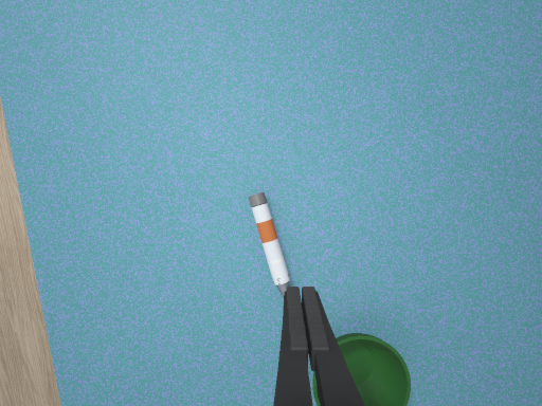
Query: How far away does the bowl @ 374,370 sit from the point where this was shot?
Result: 22.8 centimetres.
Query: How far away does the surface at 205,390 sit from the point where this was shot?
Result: 23.2 centimetres.
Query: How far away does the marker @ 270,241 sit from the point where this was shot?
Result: 21.7 centimetres.
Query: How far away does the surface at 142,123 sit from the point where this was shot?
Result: 23.4 centimetres.
